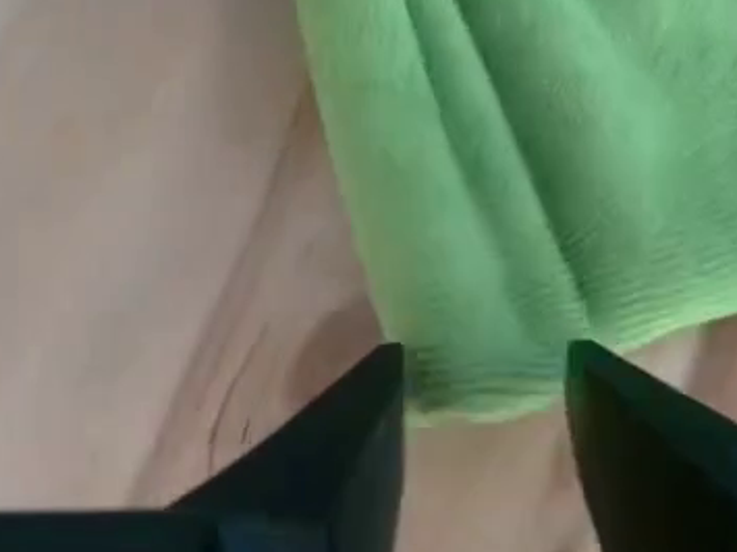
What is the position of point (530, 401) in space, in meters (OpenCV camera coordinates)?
(0.031, 0.024, 0.125)

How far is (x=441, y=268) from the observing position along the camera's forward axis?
12.9cm

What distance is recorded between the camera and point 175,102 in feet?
0.527

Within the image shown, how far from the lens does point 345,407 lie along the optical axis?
0.081 meters

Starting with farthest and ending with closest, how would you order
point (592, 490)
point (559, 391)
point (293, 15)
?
point (293, 15)
point (559, 391)
point (592, 490)

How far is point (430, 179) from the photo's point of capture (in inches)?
5.20

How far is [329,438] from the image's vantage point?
0.239 feet

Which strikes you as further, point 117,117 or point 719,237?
point 117,117

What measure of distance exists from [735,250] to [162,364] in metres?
0.119

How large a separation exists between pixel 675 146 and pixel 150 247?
11.5 cm

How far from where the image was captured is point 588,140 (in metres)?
0.134

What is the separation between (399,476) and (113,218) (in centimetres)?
9.6

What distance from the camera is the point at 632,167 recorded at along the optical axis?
132 millimetres

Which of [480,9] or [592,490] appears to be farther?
[480,9]

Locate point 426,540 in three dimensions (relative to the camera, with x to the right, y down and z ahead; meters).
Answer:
(0.011, 0.050, 0.128)

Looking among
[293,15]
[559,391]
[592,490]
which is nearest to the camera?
[592,490]

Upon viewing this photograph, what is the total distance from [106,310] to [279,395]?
0.144ft

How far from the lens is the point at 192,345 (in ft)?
0.480

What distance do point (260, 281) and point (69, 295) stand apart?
0.044 m

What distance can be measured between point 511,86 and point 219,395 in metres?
0.089

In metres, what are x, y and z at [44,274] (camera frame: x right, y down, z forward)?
(-0.072, 0.000, 0.157)

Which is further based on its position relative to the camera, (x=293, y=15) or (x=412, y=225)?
(x=293, y=15)

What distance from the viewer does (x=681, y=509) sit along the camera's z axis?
65 millimetres
